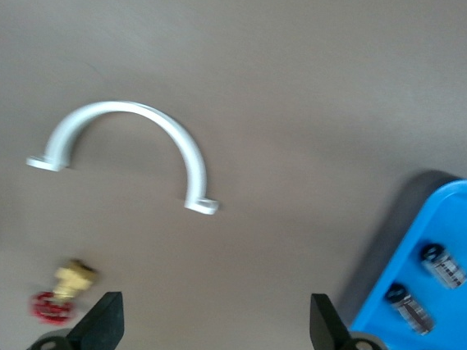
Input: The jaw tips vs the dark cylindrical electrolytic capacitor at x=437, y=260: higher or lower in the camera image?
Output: lower
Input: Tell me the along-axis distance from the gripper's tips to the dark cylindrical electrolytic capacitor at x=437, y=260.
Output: 17.8 cm
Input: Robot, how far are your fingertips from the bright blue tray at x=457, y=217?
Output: 32.5 cm
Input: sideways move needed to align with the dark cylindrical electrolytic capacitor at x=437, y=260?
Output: right: 22.9 cm
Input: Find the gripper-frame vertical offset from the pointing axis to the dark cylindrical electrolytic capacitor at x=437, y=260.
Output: down: 3.0 cm
